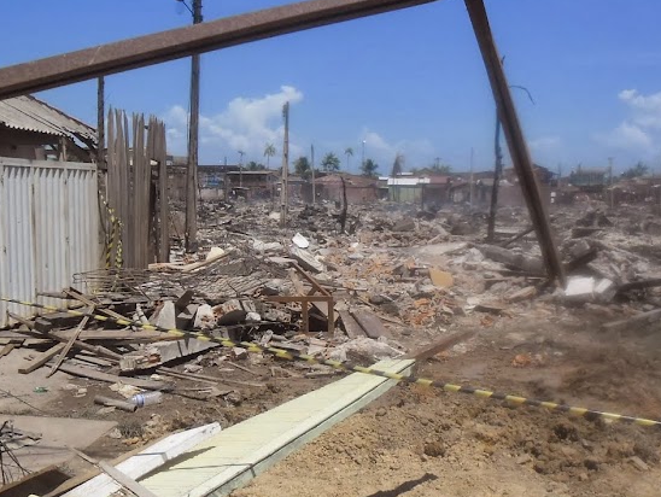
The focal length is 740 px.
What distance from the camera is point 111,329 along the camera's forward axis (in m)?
9.52

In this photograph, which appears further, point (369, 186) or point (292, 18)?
point (369, 186)

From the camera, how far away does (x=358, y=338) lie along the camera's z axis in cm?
1039

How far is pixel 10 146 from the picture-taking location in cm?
1720

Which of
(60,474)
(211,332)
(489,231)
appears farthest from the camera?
(489,231)

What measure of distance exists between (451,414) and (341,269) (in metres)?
12.0

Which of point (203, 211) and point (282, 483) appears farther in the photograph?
point (203, 211)

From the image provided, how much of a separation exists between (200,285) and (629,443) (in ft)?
24.6

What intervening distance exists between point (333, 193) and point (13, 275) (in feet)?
145

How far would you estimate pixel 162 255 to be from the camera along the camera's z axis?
14.6m

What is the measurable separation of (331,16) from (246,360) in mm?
7464

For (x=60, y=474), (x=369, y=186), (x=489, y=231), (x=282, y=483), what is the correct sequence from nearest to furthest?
1. (x=60, y=474)
2. (x=282, y=483)
3. (x=489, y=231)
4. (x=369, y=186)

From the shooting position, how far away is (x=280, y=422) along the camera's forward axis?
4.61 m

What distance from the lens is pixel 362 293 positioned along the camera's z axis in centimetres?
1343

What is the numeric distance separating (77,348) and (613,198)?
89.8 feet

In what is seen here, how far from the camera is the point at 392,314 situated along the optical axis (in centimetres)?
1253

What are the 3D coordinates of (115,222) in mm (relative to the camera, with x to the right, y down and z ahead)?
(-3611, -426, 12543)

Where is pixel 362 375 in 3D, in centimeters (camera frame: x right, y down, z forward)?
(26, 101, 580)

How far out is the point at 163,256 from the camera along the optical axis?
48.1 feet

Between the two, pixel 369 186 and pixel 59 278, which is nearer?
pixel 59 278

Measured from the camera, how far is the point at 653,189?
32483mm

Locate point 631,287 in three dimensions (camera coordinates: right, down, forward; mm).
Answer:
(4978, 650, 11958)

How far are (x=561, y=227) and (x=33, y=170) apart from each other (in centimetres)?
1601
